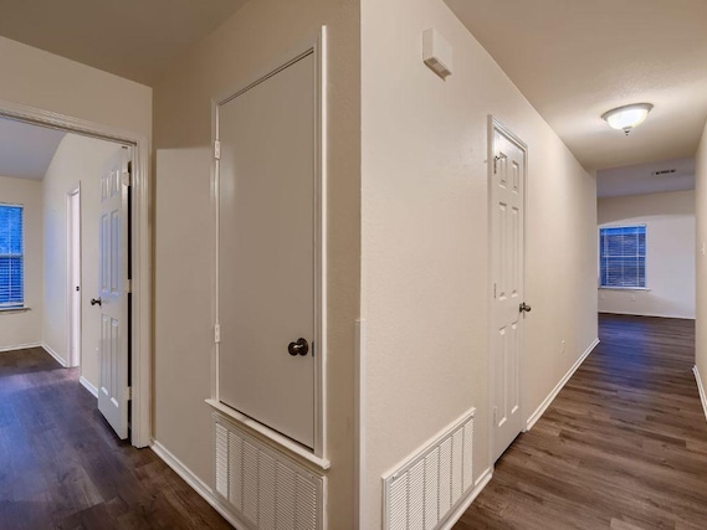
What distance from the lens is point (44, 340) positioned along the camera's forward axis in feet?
17.6

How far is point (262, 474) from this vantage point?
1.56 metres

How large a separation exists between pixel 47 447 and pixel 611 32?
14.3 ft

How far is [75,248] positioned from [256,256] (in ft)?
13.4

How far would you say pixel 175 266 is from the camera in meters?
2.20

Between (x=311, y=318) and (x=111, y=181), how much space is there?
2383 millimetres

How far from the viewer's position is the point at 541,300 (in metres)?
3.03

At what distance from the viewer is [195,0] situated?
1659mm

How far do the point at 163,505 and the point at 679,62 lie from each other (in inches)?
155

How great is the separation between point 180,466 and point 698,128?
16.4ft

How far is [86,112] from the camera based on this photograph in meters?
2.20

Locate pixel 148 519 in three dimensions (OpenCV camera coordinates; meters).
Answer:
(-1.05, 1.30, 1.81)

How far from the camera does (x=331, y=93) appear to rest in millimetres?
1327

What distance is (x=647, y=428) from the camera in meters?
2.82

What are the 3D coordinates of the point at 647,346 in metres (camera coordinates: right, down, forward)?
(4.36, 1.22, 5.40)

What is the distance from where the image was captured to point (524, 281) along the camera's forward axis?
8.77ft

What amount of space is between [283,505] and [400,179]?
1418 mm

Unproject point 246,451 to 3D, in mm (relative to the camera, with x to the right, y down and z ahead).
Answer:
(-495, 860, 1644)

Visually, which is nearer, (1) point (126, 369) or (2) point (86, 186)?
(1) point (126, 369)

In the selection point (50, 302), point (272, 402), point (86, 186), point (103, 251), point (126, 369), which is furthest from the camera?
point (50, 302)

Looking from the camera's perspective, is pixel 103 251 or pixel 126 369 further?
pixel 103 251

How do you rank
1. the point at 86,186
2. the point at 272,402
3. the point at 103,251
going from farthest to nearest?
the point at 86,186, the point at 103,251, the point at 272,402

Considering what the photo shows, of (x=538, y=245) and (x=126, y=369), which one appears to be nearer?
(x=126, y=369)
